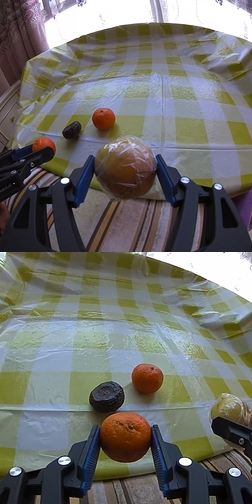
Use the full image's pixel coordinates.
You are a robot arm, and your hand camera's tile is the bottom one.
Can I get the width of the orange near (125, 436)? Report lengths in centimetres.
3.4 centimetres
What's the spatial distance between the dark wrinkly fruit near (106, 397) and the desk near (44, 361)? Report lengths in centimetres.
12.1 centimetres
